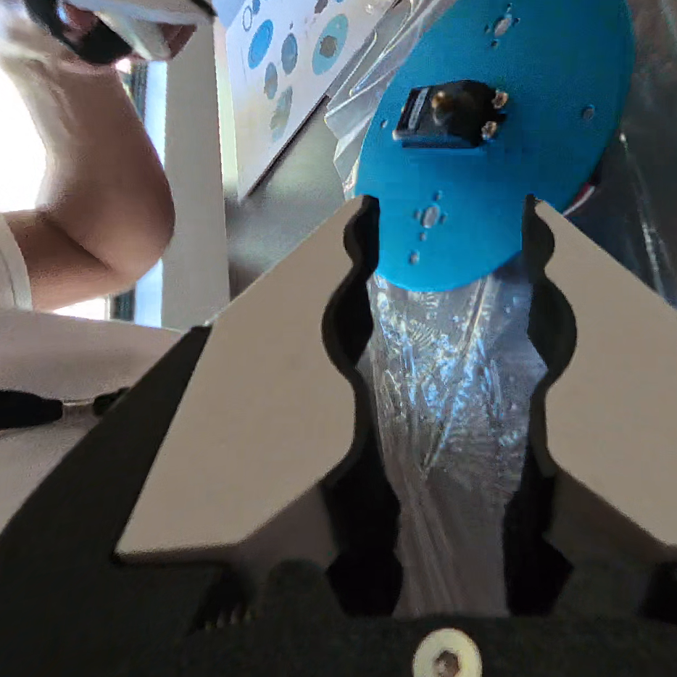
<question>Please report the distance between the lens and pixel [338, 95]. Answer in a sentence.</question>
<answer>The depth is 327mm.</answer>
<question>how much behind pixel [292, 655] is pixel [428, 591]
Answer in a sentence.</question>
<answer>The gap is 155mm.</answer>
<question>How far back from the lens is pixel [631, 492]? Answer in a sentence.</question>
<answer>That's 65mm.</answer>
<question>Tell me the distance between pixel [338, 95] and pixel [368, 426]. Tell me briefly.</question>
<answer>Roughly 290mm.</answer>
<question>From where the camera is, is pixel [649, 163] the more distant one compared to pixel [350, 157]?</question>
<answer>No.</answer>
<question>What's the range from the camera to pixel [368, 426]? Answer in a sentence.</question>
<answer>The camera is 80mm from pixel [368, 426].</answer>
<question>distance pixel [649, 163] and pixel [428, 591]
Tell me briefly.</question>
<answer>Looks like 161mm.</answer>
